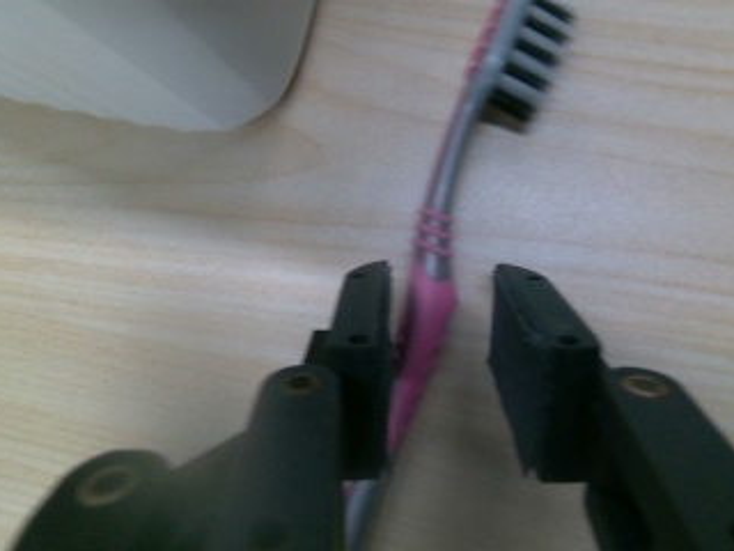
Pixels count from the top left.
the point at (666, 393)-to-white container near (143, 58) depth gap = 2 centimetres
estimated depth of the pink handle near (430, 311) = 9 centimetres
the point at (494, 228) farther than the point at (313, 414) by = 5 centimetres
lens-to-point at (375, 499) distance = 11 centimetres
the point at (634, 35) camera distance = 11 centimetres
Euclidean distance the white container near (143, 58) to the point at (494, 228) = 8 centimetres
